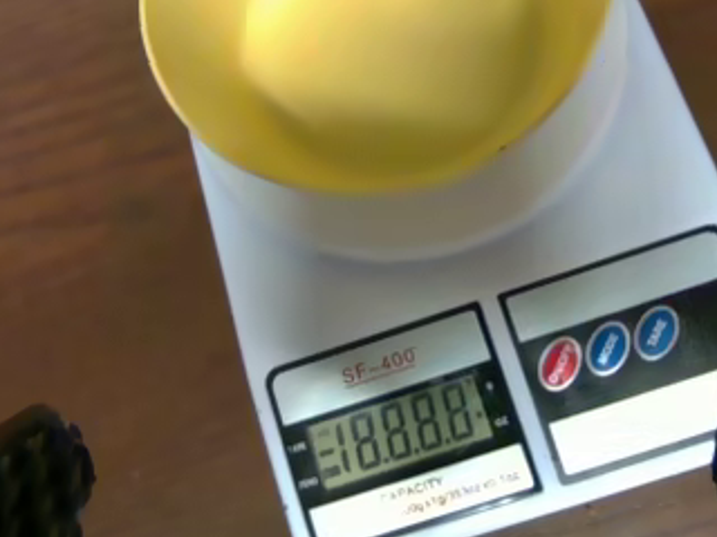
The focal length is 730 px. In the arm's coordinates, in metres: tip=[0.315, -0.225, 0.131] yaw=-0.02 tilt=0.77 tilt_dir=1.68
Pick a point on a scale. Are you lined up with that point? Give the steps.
Scale: pixel (682, 191)
Spot straight below the gripper: (443, 425)
Gap right in the picture ~ 0.071 m
Gap up in the picture ~ 0.066 m
Picture right, in the arm's axes = (cos(yaw), sin(yaw)) = (cos(-0.02), sin(-0.02)) = (1.000, -0.020)
Picture up, in the arm's axes = (-sin(yaw), cos(yaw)) = (0.020, 1.000)
Move = gap right * picture right + gap up * picture up = 0.071 * (1.000, -0.020) + 0.066 * (0.020, 1.000) = (0.072, 0.065) m
Goal = tip + move = (0.315, -0.225) + (0.072, 0.065) = (0.387, -0.160) m
Length of the move = sqrt(0.072**2 + 0.065**2) = 0.097 m
Lined up (within 0.02 m)? 0.097 >= 0.02, so no
